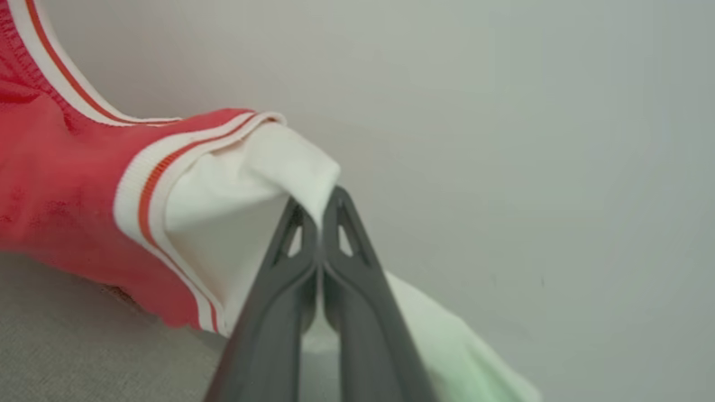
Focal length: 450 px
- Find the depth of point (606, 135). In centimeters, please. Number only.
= 27.9
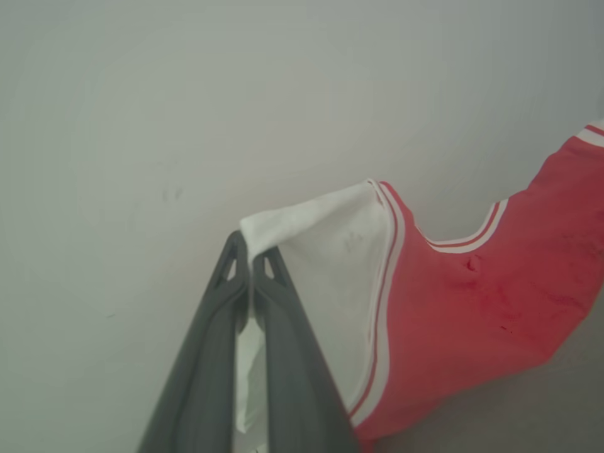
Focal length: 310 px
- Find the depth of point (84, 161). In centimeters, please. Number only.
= 24.3
